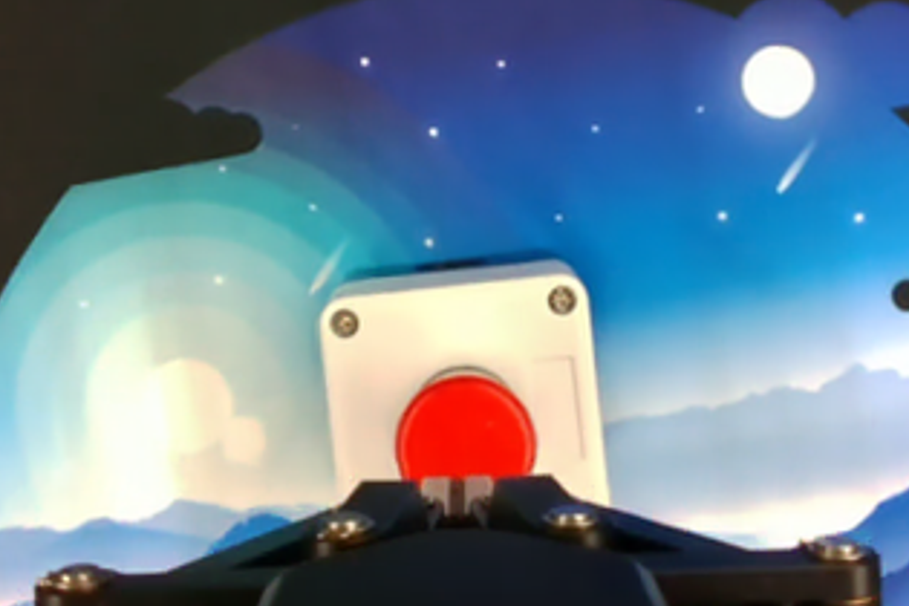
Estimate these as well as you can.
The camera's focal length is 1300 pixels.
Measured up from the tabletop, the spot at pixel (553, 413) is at 6.5cm.
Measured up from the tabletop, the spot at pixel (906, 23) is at 0.0cm.
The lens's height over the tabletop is 40.1cm.
